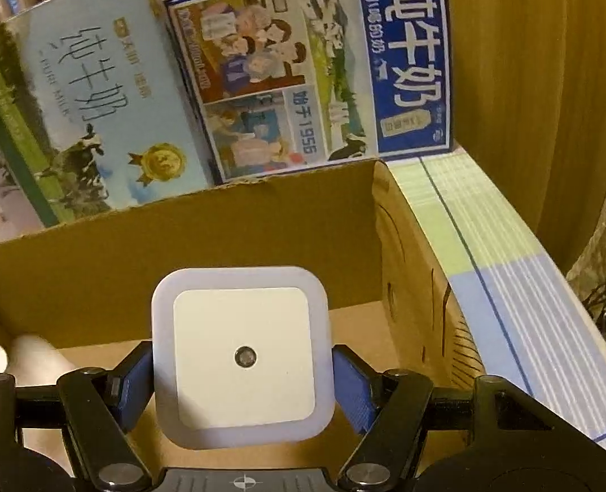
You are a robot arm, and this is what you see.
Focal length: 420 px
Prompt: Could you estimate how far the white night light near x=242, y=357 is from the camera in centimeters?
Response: 11.7 cm

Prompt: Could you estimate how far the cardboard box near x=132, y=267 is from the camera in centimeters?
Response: 27.4 cm

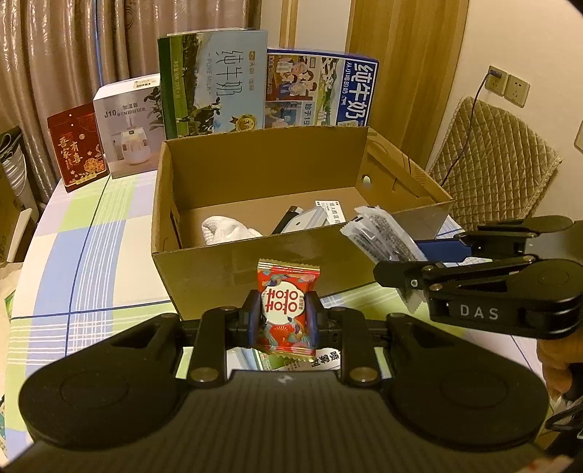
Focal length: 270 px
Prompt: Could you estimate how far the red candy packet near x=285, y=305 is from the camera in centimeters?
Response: 14.8 cm

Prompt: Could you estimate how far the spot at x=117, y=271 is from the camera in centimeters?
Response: 32.7 cm

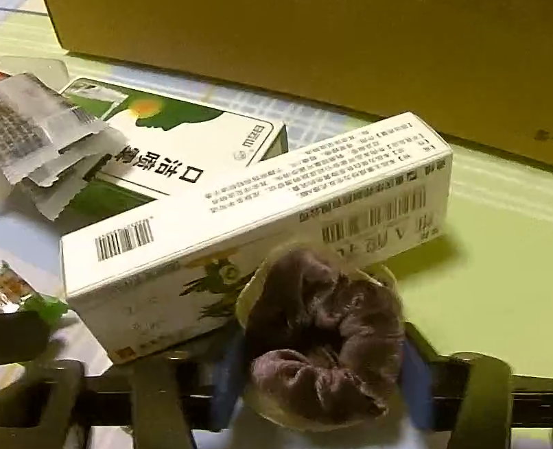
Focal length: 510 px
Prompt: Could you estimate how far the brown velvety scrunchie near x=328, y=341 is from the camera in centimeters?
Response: 12.8 cm

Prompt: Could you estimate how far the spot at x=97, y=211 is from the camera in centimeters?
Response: 20.7 cm

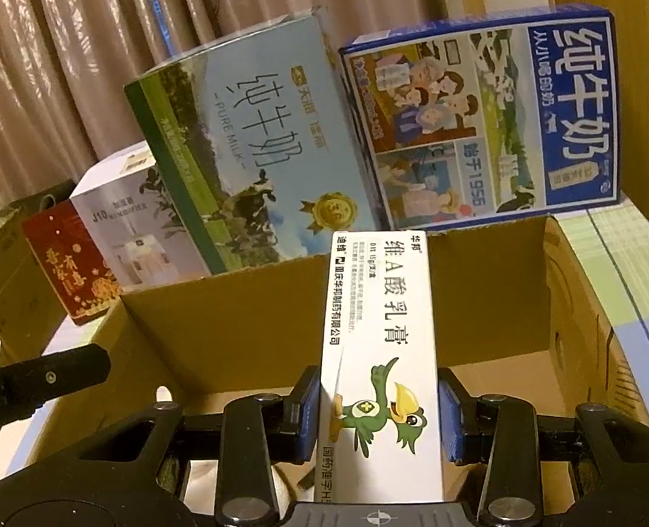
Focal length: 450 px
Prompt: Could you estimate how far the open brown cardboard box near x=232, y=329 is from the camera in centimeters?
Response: 34.8 cm

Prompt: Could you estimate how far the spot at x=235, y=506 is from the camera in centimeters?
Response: 5.9 cm

